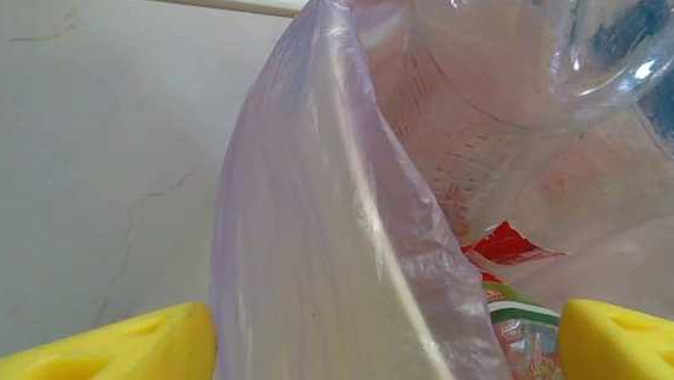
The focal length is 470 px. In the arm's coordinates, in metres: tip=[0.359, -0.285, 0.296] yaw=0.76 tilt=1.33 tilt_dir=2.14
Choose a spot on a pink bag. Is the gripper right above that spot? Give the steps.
Pink bag: at (307, 224)
Going straight down, the gripper lands at: (385, 325)
Gap right in the picture ≈ -0.020 m
Gap up in the picture ≈ 0.015 m
Picture right, in the arm's axes = (cos(yaw), sin(yaw)) = (cos(0.76), sin(0.76)) = (0.725, 0.689)
Picture up, in the arm's axes = (-sin(yaw), cos(yaw)) = (-0.689, 0.725)
Move = gap right × picture right + gap up × picture up = -0.020 × (0.725, 0.689) + 0.015 × (-0.689, 0.725) = (-0.025, -0.003) m
New position = tip + move = (0.359, -0.285) + (-0.025, -0.003) = (0.334, -0.288) m
Distance to move = √((-0.025)² + (-0.003)²) = 0.025 m
Lined up (within 0.02 m)? 0.025 ≥ 0.02, so no
